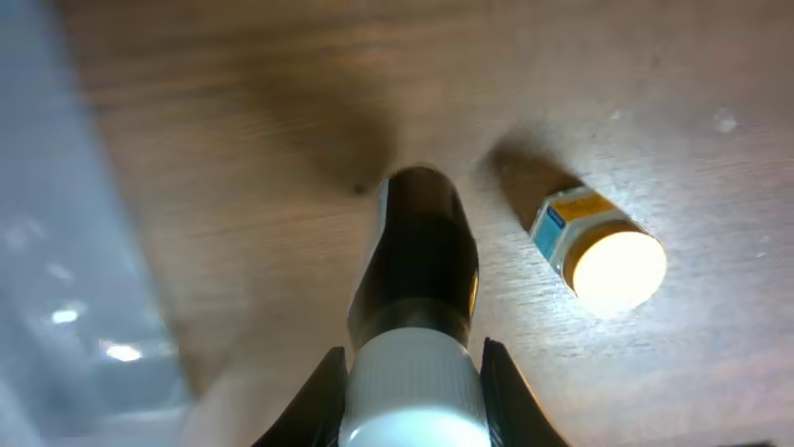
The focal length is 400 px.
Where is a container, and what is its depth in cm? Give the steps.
Position in the image: (602, 253)
Opposite edges: (546, 198), (646, 299)
Apparent size = sqrt((646 - 546)^2 + (299 - 198)^2) = 142 px
Real size ≈ 6.2 cm
Distance = focal length * real size / apparent size = 400 * 6.2 / 142 = 17.5 cm
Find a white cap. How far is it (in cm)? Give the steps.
Position in the image: (414, 405)
Opposite edges: (347, 387), (479, 387)
Apparent size = 479 - 347 = 132 px
Real size ≈ 2.4 cm
Distance = focal length * real size / apparent size = 400 * 2.4 / 132 = 7.3 cm
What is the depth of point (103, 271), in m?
0.22
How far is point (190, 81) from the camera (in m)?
0.18
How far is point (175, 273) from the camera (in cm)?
22.1
